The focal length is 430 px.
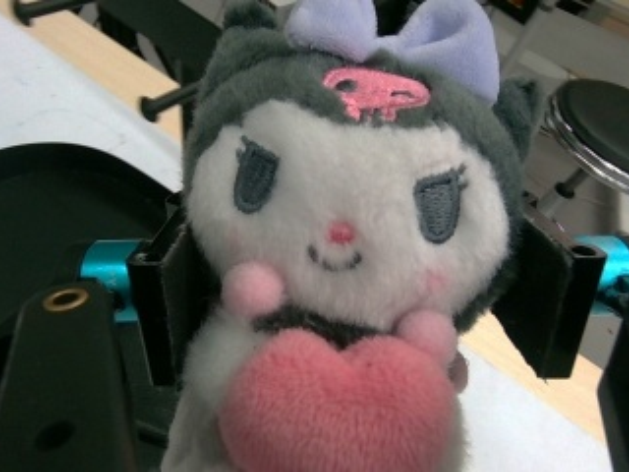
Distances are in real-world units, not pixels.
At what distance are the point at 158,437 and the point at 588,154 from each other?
2.782 feet

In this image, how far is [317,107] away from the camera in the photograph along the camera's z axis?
2.88 inches

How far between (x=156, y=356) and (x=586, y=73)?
1793mm

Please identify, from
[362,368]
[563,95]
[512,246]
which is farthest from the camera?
[563,95]

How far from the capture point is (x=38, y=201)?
31.3 centimetres

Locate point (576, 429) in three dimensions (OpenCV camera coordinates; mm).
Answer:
(190, 140, 308)

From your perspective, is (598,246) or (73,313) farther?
(598,246)

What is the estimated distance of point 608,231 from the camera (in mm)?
1446

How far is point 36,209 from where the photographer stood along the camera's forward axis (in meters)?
0.309

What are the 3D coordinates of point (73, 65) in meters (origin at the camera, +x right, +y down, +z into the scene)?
(-0.235, -0.166, 0.412)

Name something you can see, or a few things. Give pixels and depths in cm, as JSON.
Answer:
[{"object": "plush doll", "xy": [339, 256], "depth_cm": 7.2}]

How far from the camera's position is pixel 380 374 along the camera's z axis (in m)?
0.061

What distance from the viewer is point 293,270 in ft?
0.242

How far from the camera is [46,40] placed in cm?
42.6

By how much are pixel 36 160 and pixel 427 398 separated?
34.9 cm

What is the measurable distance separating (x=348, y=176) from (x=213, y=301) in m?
0.037

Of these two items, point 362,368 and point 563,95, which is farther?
point 563,95

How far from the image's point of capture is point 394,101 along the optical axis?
74mm
